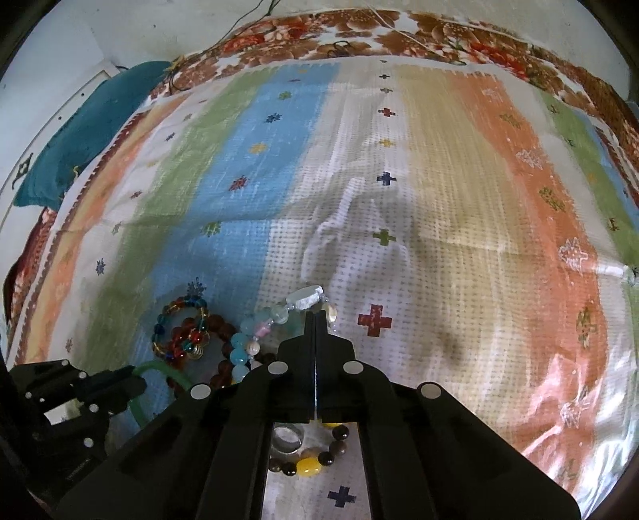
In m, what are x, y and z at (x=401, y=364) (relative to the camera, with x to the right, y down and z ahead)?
(0.048, 0.059, 0.128)

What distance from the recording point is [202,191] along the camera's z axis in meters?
0.236

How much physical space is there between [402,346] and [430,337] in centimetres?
1.8

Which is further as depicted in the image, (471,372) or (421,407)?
(471,372)

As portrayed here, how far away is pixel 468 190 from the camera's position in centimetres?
17.3

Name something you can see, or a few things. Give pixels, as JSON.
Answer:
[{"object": "pale blue bead bracelet", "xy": [240, 348]}]

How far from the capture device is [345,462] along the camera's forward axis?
0.107 meters

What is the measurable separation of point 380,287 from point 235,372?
107mm

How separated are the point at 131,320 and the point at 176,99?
56.1 cm

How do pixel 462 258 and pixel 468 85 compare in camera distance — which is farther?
pixel 468 85

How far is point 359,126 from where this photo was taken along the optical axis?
0.233 meters

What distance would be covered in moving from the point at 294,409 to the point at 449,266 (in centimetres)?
13.3

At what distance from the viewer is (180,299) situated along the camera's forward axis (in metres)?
0.180

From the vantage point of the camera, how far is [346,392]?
7.2 centimetres

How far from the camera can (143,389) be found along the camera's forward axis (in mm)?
127

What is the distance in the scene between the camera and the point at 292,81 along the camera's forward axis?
32.3cm

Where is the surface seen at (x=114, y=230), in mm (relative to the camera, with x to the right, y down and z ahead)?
(-279, -43, 248)

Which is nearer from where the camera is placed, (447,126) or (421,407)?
(421,407)
